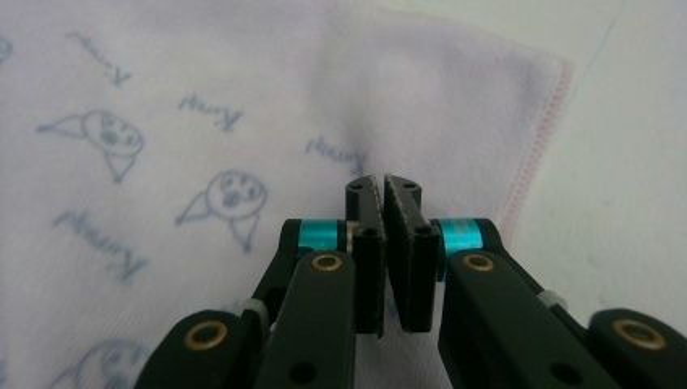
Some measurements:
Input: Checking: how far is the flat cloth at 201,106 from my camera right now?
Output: 12.2 centimetres.
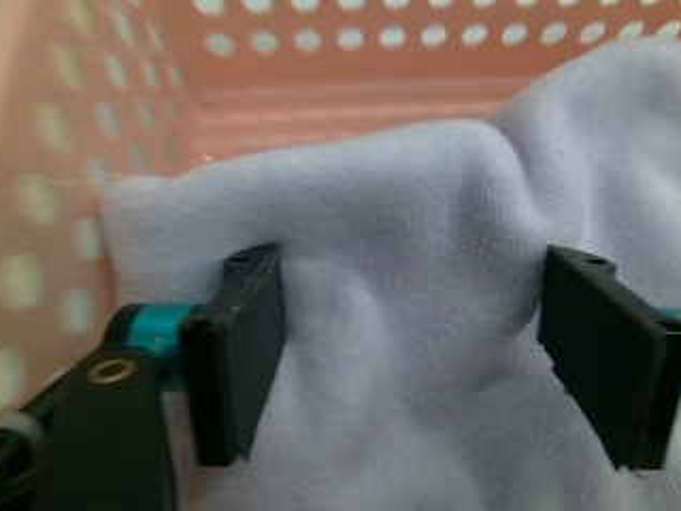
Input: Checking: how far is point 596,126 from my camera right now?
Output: 12.9 centimetres.
